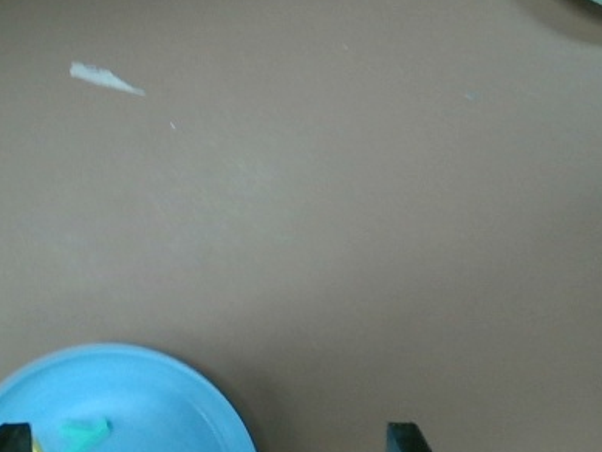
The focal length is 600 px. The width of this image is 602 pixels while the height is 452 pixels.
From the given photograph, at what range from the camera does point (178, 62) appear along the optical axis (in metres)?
0.42

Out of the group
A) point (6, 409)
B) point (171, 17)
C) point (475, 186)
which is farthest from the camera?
point (475, 186)

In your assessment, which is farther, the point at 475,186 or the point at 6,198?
the point at 475,186

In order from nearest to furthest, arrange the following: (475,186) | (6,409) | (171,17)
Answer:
1. (6,409)
2. (171,17)
3. (475,186)

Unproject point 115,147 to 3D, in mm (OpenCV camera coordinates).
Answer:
(-130, -55, 406)

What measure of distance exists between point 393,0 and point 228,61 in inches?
5.21

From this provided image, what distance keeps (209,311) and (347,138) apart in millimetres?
157

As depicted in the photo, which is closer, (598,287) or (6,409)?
(6,409)

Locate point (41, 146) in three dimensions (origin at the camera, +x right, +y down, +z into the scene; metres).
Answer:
(-0.180, -0.055, 0.398)

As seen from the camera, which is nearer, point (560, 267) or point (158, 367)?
point (158, 367)

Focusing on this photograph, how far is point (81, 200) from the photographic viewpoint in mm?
400

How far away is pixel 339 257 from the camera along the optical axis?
42.7 centimetres

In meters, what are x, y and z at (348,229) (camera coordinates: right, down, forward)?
(0.033, 0.002, 0.429)

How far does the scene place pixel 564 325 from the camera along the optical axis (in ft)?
1.47

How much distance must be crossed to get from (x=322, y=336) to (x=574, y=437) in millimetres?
194

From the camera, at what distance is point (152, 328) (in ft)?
1.32

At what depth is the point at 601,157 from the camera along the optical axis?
46.4cm

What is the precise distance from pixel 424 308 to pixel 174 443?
19.5 cm

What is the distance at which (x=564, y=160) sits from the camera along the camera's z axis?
459 mm

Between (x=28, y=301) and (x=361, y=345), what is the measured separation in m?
0.23

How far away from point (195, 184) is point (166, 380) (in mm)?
132

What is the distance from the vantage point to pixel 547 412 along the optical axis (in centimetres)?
44.2

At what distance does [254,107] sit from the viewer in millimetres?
424
